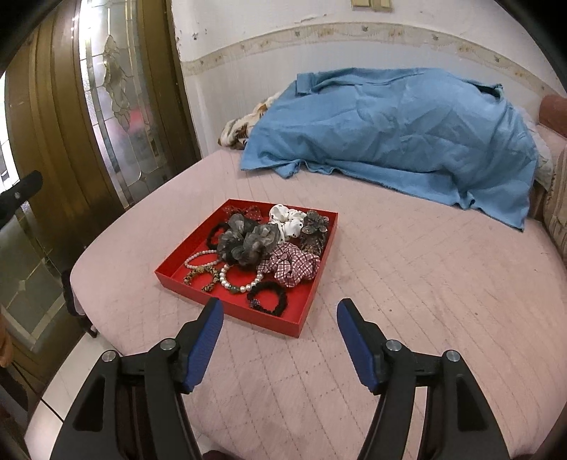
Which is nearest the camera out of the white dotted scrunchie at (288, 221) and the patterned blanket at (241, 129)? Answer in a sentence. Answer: The nearer to the camera, of the white dotted scrunchie at (288, 221) and the patterned blanket at (241, 129), is the white dotted scrunchie.
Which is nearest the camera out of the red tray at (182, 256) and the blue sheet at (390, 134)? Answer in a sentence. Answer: The nearer to the camera, of the red tray at (182, 256) and the blue sheet at (390, 134), is the red tray.
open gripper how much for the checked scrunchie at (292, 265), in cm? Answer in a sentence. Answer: To fit around the checked scrunchie at (292, 265), the fingers should spread 6.9 centimeters.
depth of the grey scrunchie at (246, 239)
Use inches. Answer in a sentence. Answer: The distance from the camera to the grey scrunchie at (246, 239) is 11.8 inches.
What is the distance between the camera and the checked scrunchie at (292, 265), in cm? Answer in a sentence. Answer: Relative to the camera, the checked scrunchie at (292, 265) sits at a depth of 28.6 centimeters.
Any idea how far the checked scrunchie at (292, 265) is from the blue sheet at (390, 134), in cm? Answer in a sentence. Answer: A string stretched from the checked scrunchie at (292, 265) to the blue sheet at (390, 134) would measure 47.3 centimeters.
